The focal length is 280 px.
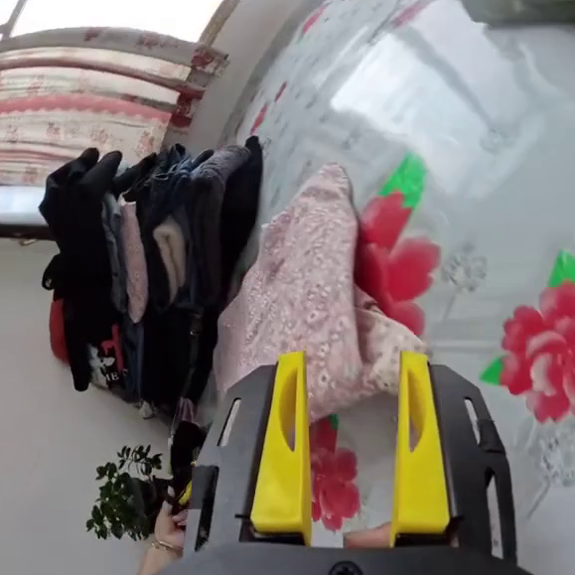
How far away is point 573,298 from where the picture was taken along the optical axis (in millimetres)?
99

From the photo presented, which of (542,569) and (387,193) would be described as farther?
(387,193)

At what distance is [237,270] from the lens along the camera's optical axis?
26.61 inches

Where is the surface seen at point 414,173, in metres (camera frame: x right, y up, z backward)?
(0.109, 0.109, -0.232)

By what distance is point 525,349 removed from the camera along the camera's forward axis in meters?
0.116

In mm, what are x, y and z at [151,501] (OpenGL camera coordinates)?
(-530, -709, -755)

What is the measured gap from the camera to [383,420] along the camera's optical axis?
196 millimetres

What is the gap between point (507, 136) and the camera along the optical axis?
6.04 inches

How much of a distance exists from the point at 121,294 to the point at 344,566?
2.354 feet

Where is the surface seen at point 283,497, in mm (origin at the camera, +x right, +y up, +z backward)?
(-3, -50, -56)

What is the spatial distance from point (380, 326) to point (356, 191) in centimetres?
17.7

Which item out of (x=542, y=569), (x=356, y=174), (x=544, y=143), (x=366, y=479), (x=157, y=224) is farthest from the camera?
(x=157, y=224)

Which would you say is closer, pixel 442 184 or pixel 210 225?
pixel 442 184

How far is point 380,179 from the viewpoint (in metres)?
0.274

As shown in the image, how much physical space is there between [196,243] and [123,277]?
0.182 metres

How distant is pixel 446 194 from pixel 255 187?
532 millimetres

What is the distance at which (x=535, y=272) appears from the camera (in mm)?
122

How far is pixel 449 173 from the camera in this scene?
0.197 m

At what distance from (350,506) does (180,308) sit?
0.639m

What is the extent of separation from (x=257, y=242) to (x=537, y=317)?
52.4 centimetres

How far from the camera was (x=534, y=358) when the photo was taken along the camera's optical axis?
11.0 centimetres

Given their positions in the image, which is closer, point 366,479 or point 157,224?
point 366,479

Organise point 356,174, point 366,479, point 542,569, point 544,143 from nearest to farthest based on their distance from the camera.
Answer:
1. point 542,569
2. point 544,143
3. point 366,479
4. point 356,174
